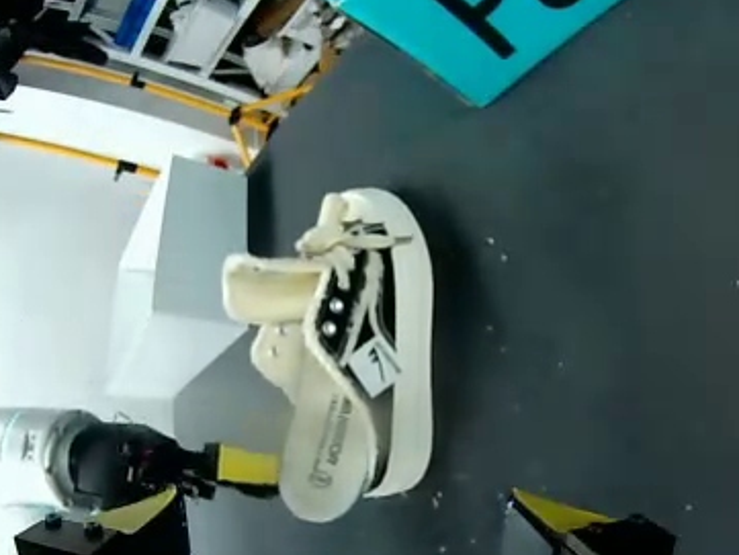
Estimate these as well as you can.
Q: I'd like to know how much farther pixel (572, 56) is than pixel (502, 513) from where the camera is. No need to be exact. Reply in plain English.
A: The additional distance from the camera to pixel (572, 56), beyond pixel (502, 513), is 2 in.
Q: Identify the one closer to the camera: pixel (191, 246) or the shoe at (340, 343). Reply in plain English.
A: Out of pixel (191, 246) and the shoe at (340, 343), closest to the camera is the shoe at (340, 343).
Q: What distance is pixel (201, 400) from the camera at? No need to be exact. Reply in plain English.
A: The camera sees pixel (201, 400) at a depth of 26 in.
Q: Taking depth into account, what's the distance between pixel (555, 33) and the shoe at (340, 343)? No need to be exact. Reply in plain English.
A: The distance of pixel (555, 33) from the shoe at (340, 343) is about 12 in.
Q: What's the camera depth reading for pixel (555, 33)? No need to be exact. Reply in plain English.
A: Pixel (555, 33) has a depth from the camera of 11 in.
